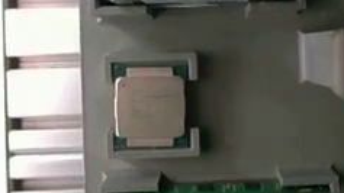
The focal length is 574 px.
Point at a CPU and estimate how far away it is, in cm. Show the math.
Position in the image: (154, 105)
Edges: (150, 67), (150, 147)
Size in pixels = 147 - 67 = 80 px
Physical size ≈ 5.0 cm
Depth = focal length * physical size / size in pixels = 574 * 5.0 / 80 = 35.9 cm
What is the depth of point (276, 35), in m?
0.372
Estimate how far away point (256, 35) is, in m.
0.372
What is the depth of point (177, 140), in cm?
35.8
